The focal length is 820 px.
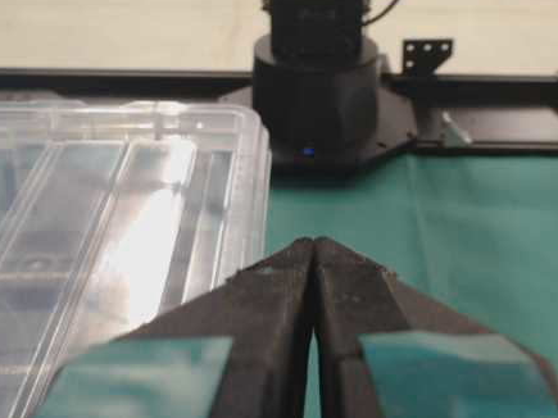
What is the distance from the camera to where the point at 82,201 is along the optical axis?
1.649 ft

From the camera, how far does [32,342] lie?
400 mm

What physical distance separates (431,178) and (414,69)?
212mm

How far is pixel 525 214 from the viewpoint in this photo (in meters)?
0.713

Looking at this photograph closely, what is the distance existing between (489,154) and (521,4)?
2657 millimetres

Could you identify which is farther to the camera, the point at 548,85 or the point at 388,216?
the point at 548,85

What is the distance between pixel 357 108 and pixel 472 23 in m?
2.418

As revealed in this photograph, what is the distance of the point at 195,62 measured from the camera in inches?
114.85

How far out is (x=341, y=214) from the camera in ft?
2.331

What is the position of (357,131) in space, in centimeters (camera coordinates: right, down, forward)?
(7.6, -7.5, 79.0)

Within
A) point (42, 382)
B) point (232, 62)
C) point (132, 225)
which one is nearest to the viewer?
point (42, 382)

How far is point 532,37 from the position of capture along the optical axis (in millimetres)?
2916

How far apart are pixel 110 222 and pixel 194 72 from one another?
0.494 meters

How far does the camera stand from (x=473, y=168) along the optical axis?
786 mm

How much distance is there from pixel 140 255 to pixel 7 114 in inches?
4.84

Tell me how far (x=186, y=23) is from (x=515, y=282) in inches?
109.80

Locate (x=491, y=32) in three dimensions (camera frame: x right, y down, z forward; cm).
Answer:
(77.2, -64.0, 295.1)

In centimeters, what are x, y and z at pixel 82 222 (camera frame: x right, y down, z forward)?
(-11.6, 0.8, 48.6)

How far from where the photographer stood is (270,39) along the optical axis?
799 millimetres

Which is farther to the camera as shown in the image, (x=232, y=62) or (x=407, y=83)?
(x=232, y=62)

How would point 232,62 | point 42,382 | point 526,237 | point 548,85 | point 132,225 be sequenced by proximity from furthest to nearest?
1. point 232,62
2. point 548,85
3. point 526,237
4. point 132,225
5. point 42,382

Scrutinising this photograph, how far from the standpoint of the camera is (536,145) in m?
0.811

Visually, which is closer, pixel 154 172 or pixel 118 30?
pixel 154 172
